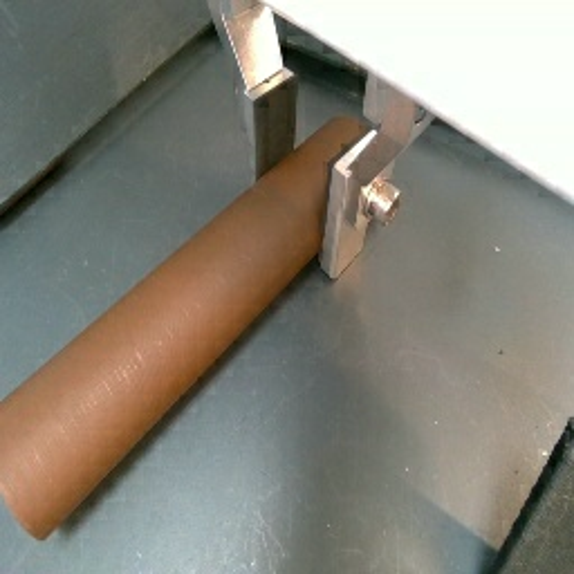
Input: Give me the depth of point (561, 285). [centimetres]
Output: About 13.6 centimetres.
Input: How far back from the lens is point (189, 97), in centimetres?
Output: About 20.0 centimetres.
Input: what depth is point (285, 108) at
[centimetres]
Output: About 14.8 centimetres.
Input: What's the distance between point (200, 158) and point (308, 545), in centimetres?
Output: About 13.8 centimetres.
